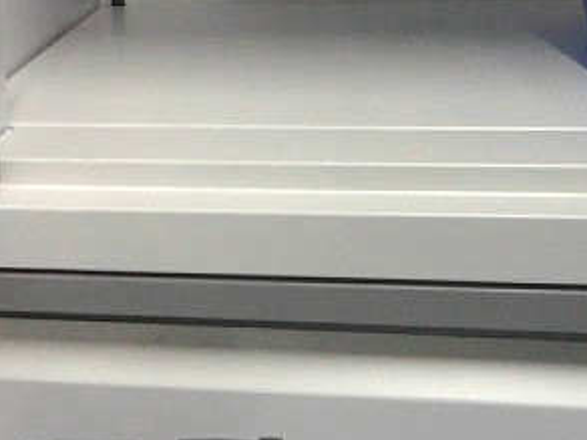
1. What's the distance to pixel 230,133 from the camera position?
(A) 19.5 centimeters
(B) 28.3 centimeters
(C) 40.9 centimeters
(D) 59.2 centimeters
C
2. What's the straight distance from pixel 33,246 over to pixel 493,284?
(A) 10.7 centimeters
(B) 15.8 centimeters
B
3. From where the camera sits, does pixel 33,246 lie nearer than pixel 280,15?
(A) Yes
(B) No
A
4. Given pixel 493,284 and pixel 489,87, return the one closer to the camera.
(A) pixel 493,284
(B) pixel 489,87
A
